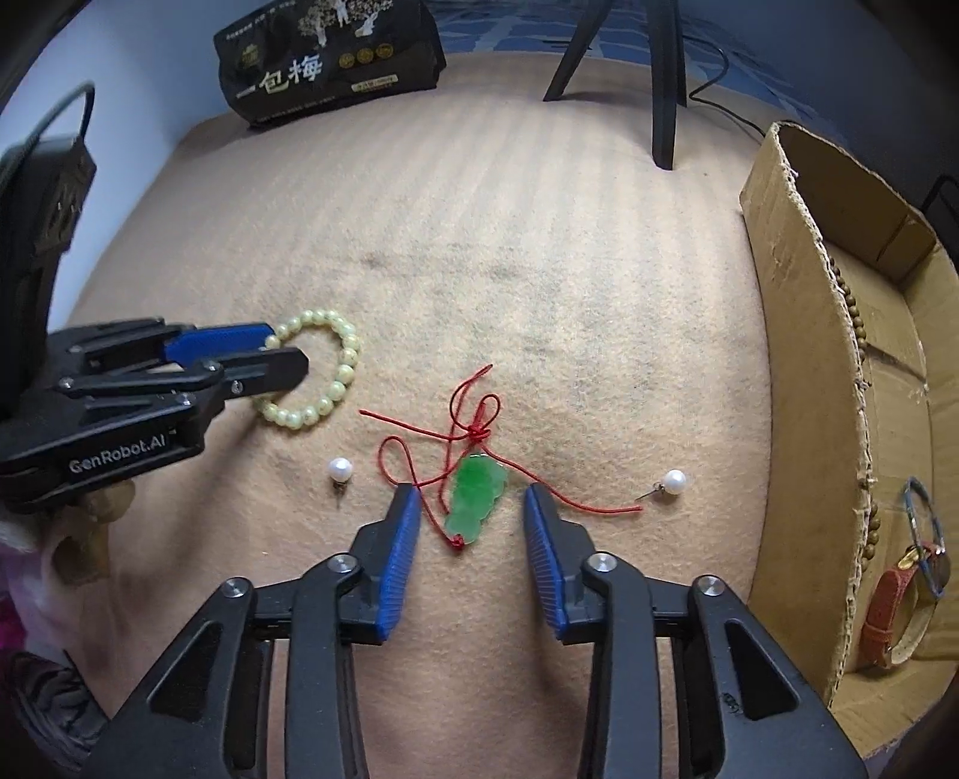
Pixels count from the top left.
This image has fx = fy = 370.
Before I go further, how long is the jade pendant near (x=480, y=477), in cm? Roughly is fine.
I make the jade pendant near (x=480, y=477) about 3 cm.
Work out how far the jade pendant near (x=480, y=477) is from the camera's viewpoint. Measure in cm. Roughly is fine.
It's about 12 cm away.
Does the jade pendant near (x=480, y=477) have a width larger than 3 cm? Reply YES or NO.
NO
